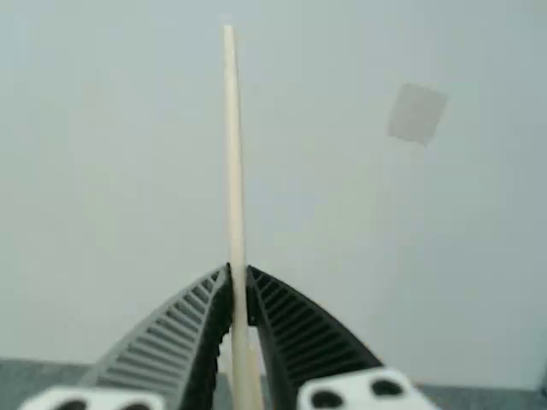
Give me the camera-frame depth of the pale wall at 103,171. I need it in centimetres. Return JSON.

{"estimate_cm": 41.4}

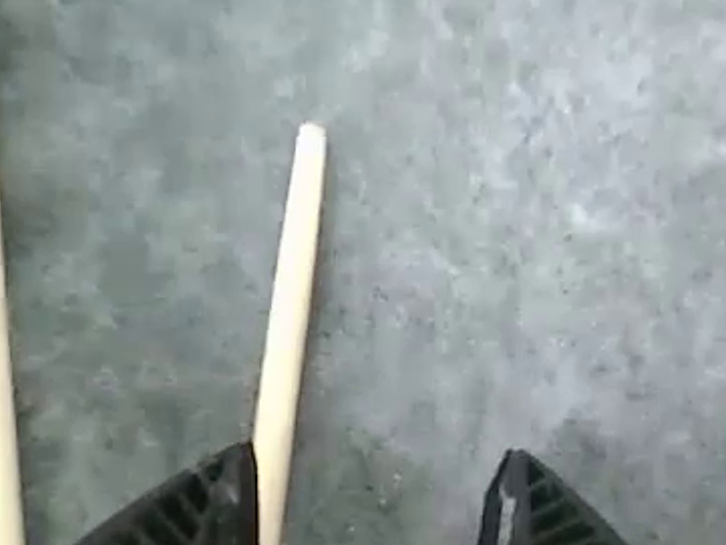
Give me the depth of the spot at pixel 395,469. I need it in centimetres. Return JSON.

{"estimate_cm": 14.1}

